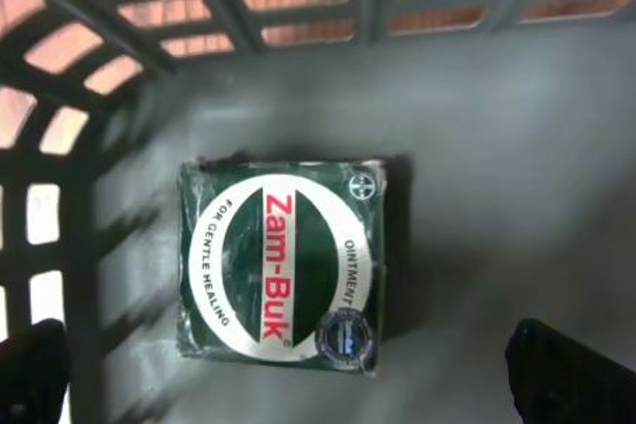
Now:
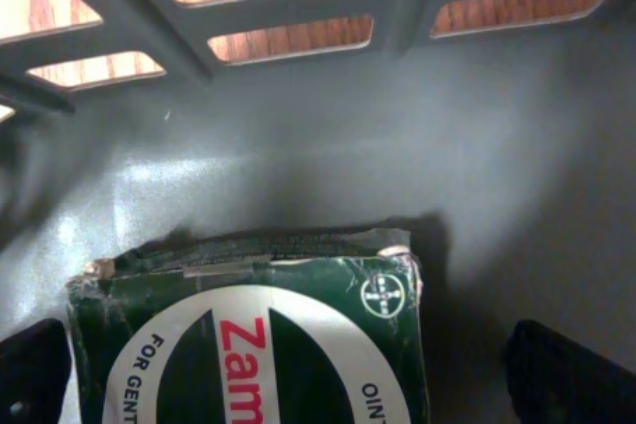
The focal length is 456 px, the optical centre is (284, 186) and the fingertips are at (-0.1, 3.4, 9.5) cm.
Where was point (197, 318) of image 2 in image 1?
[253, 192]
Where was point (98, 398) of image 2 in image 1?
[190, 235]
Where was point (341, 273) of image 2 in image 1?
[339, 172]
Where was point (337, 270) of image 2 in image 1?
[337, 170]
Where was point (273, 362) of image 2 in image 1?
[295, 222]
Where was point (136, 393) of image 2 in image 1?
[212, 234]
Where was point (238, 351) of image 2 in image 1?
[274, 214]
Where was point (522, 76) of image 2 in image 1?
[450, 63]
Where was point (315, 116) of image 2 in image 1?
[321, 84]
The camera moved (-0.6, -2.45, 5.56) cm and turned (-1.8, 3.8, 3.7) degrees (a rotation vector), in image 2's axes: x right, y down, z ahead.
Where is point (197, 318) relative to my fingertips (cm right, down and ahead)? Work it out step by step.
In image 1: (253, 192)
Lens distortion: small
Corrected for the turn = (253, 192) rotated by (1.8, -3.8, -3.7) degrees = (222, 181)
Parallax in y = 181 - 318 = -137 px
Pixels from centre = 181 - 186 = -5 px
Depth = (focal length · move down - pixels from centre · move ahead) / parallax = (456 · (-2.45) - (-5) · 5.56) / (-137) = (-1117.2 - (-27.8)) / (-137) = -1089.4 / (-137) = 8.0 cm
Right of the camera = (x - centre x) · depth / focal length = (197 - 284) · 8.0 / 456 = -1.5 cm
Down from the camera = (y - centre y) · depth / focal length = (318 - 186) · 8.0 / 456 = 2.3 cm
From the fingertips = (right, down, depth) - fingertips = (-1.5, 2.3, 8.0) - (-0.1, 3.4, 9.5) = (-1.4, -1.1, -1.5) cm
Between the fingers? maybe
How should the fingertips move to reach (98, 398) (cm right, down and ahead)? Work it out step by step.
In image 1: (190, 235)
Lens distortion: small
Corrected for the turn = (190, 235) rotated by (1.8, -3.8, -3.7) degrees = (161, 228)
Parallax in y = 228 - 398 = -170 px
Pixels from centre = 228 - 186 = 42 px
Depth = (focal length · move down - pixels from centre · move ahead) / parallax = (456 · (-2.45) - 42 · 5.56) / (-170) = (-1117.2 - 233.52) / (-170) = -1350.72 / (-170) = 7.9 cm
Right of the camera = (x - centre x) · depth / focal length = (98 - 284) · 7.9 / 456 = -3.2 cm
Down from the camera = (y - centre y) · depth / focal length = (398 - 186) · 7.9 / 456 = 3.7 cm
From the fingertips = (right, down, depth) - fingertips = (-3.2, 3.7, 7.9) - (-0.1, 3.4, 9.5) = (-3.1, 0.3, -1.6) cm
Between the fingers? maybe
